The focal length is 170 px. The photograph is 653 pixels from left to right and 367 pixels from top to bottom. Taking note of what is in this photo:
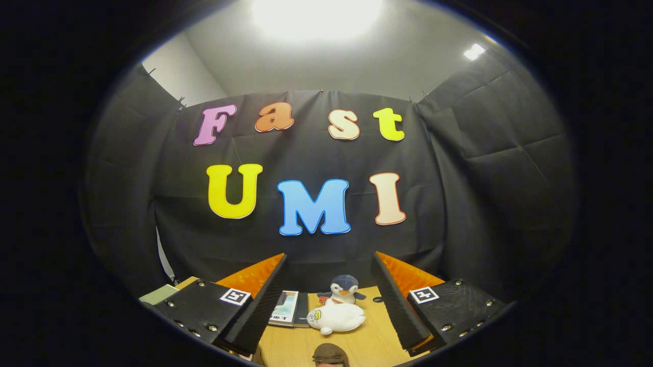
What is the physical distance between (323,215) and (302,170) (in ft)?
0.892

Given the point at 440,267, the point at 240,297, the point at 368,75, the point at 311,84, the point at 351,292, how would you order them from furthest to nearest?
the point at 311,84 > the point at 368,75 > the point at 440,267 > the point at 351,292 > the point at 240,297

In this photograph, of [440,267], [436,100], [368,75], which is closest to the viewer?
[440,267]

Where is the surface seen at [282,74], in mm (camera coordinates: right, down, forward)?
(-695, -1872, 1747)

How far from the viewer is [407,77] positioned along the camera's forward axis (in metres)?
1.624

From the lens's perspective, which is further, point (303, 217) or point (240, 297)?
point (303, 217)

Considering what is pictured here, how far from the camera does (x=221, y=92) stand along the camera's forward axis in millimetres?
1784

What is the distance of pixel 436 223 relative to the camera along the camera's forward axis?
0.775 m

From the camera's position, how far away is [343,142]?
865 millimetres

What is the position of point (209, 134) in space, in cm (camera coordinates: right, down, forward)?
(-78.3, -40.8, 80.2)

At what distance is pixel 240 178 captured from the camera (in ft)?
2.548

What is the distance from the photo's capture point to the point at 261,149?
81.5 cm

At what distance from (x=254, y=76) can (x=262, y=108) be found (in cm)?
173.4

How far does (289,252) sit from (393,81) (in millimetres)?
2562

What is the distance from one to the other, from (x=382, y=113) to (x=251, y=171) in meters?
0.883

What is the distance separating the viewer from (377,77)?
5.701 ft

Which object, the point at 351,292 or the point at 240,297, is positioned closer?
the point at 240,297

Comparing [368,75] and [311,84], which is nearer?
[368,75]

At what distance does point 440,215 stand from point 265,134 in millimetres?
1111

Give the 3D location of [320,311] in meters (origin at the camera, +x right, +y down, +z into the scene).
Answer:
(-0.039, 0.454, 0.403)

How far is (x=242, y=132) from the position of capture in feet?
2.703

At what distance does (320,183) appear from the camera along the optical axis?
804 millimetres

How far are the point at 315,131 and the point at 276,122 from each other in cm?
24.5
